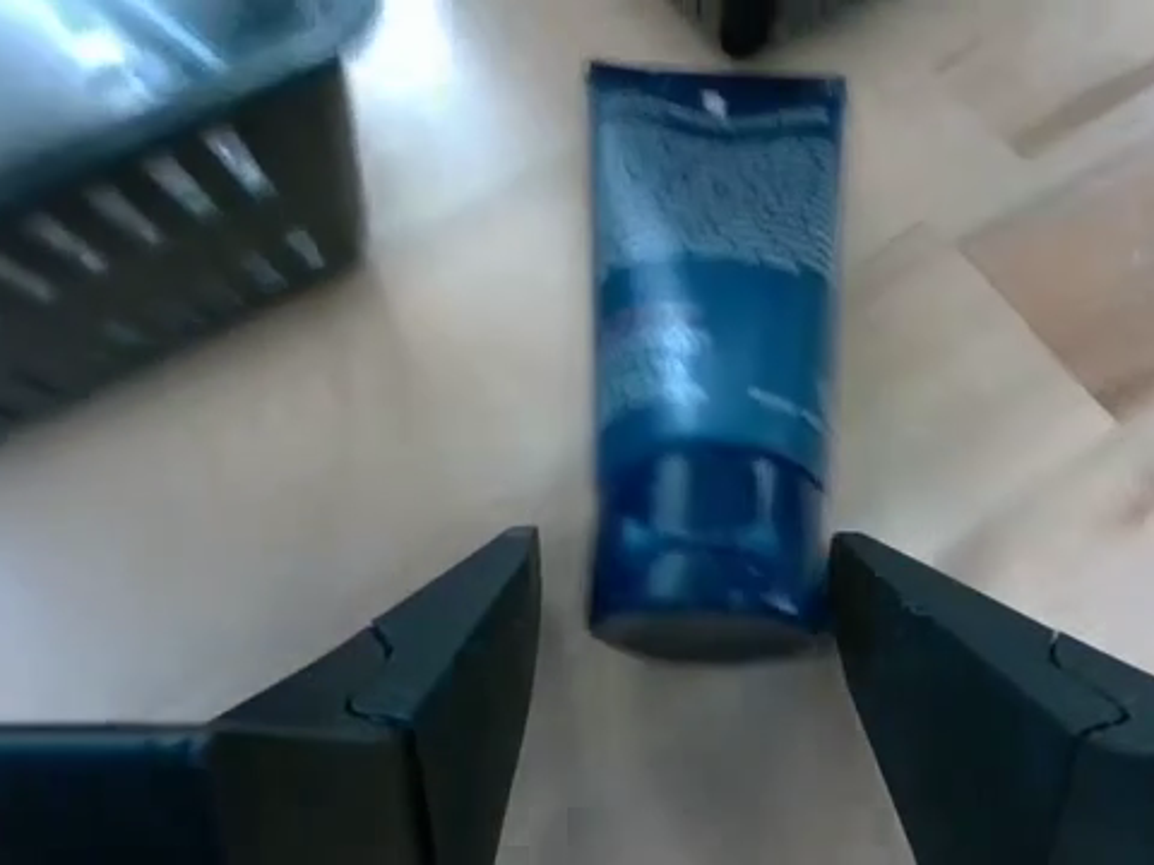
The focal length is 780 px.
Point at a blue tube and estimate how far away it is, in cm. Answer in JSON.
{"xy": [708, 359], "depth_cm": 9.6}
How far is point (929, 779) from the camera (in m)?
0.077
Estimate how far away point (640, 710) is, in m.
0.107
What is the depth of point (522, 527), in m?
0.105
